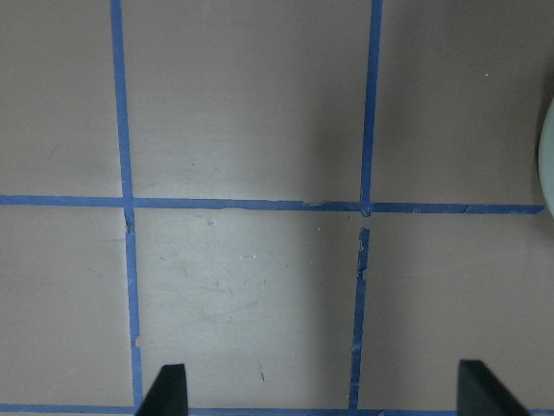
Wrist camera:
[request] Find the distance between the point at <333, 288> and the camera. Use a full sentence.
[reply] The range from the camera to the point at <333, 288> is 46.9cm.
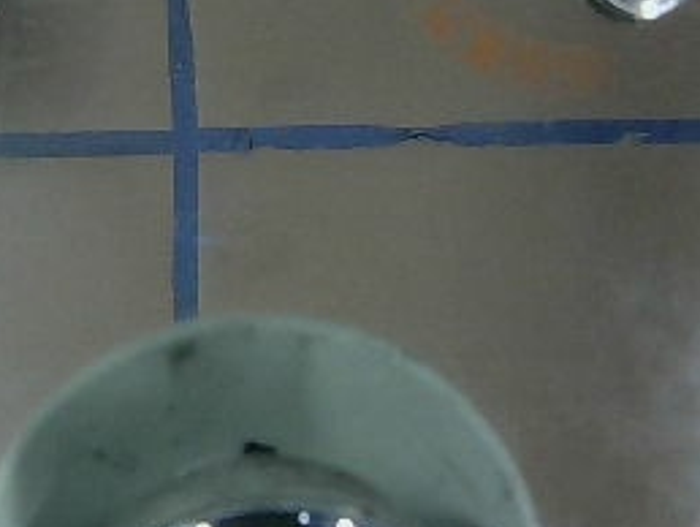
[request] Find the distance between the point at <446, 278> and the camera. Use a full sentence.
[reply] The range from the camera to the point at <446, 278> is 52.3cm.
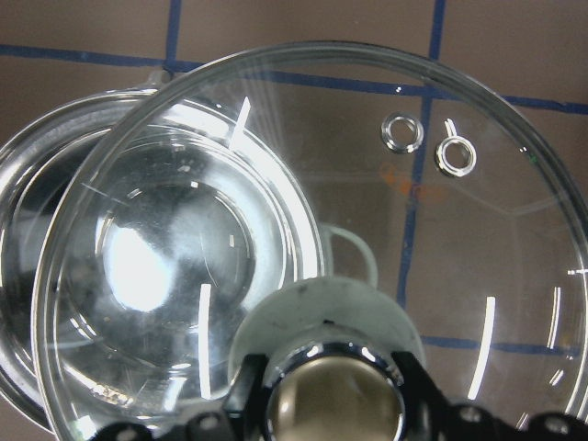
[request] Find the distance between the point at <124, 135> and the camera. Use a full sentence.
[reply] The range from the camera to the point at <124, 135> is 17.5cm.
